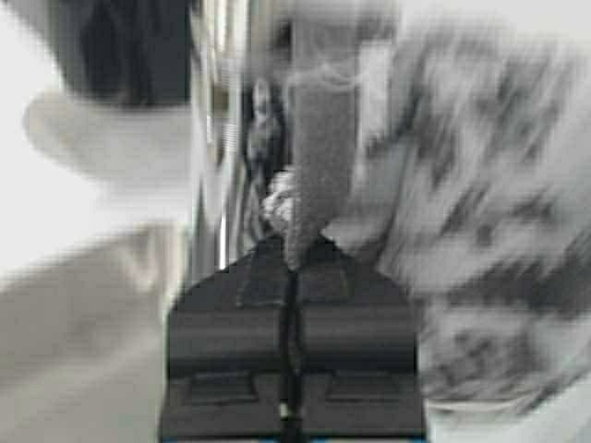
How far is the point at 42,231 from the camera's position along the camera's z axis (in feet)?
1.53

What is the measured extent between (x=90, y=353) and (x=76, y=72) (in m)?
0.26

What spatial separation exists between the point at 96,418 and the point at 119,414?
1.9 centimetres

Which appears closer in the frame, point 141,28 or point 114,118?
point 141,28

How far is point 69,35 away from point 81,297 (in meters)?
0.22

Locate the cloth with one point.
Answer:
(462, 240)

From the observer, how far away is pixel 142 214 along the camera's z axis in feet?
1.61

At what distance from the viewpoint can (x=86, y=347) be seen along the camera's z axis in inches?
20.67

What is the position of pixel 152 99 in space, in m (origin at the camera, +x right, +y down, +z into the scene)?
(-0.119, -0.079, 0.433)

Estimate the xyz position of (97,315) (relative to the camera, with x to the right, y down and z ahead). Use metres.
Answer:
(-0.190, 0.093, 0.518)

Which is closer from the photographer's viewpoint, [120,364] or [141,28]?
[141,28]

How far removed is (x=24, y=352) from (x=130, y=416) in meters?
0.10

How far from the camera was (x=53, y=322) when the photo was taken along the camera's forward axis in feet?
1.62

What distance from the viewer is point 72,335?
0.51 metres

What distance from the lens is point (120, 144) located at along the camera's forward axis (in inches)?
21.07

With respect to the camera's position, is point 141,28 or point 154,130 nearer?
point 141,28

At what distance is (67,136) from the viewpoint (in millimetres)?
508

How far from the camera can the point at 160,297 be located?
0.49 m
